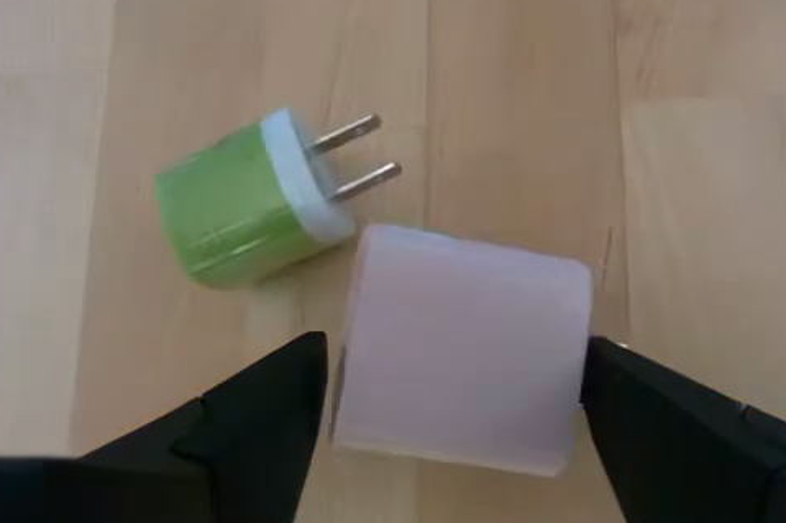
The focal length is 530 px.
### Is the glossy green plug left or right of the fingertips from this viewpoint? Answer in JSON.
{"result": "left"}

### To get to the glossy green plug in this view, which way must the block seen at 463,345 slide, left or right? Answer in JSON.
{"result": "left"}

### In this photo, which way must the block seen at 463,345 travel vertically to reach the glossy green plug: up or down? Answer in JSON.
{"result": "up"}

